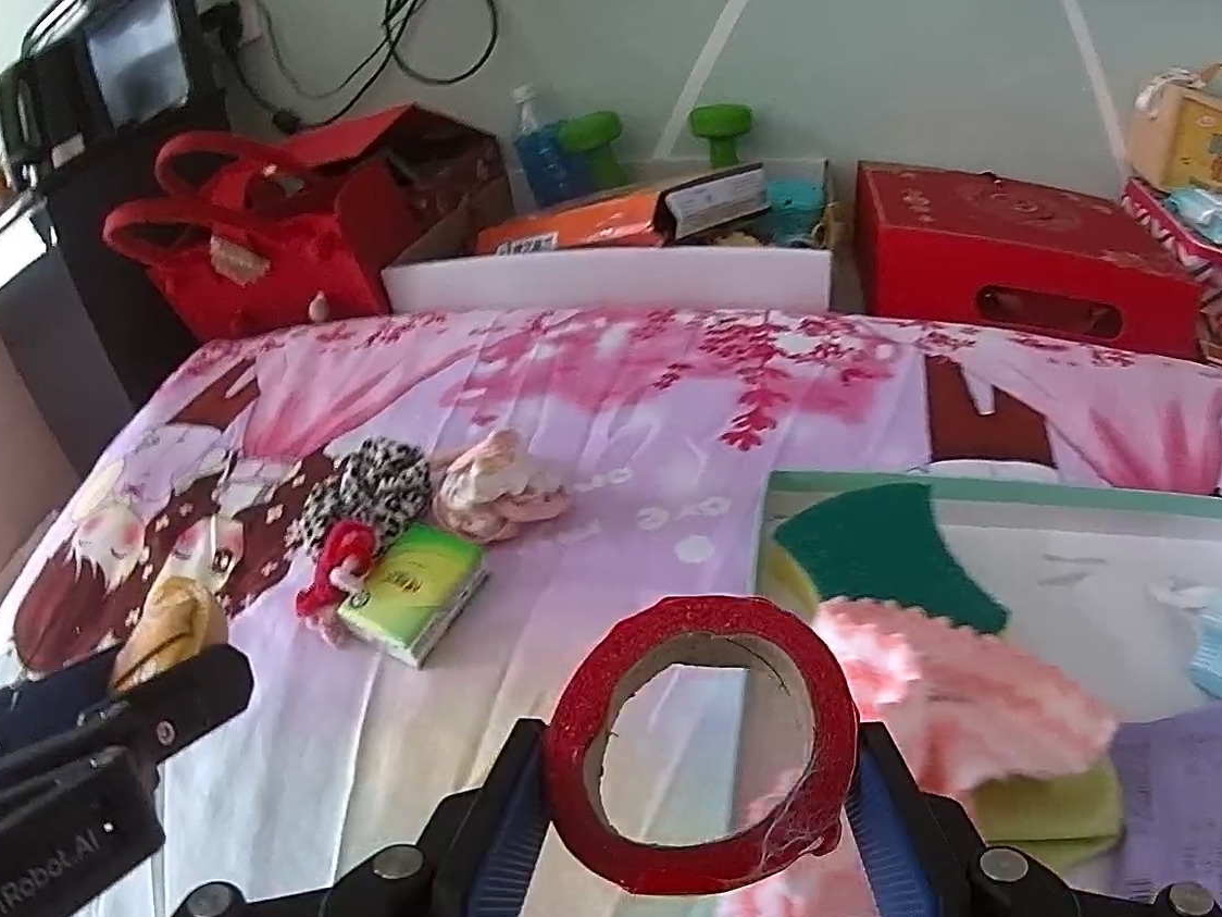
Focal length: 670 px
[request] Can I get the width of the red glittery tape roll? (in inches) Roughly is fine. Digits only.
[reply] 2
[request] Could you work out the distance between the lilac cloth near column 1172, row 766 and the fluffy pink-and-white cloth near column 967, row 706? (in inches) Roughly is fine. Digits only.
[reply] 4
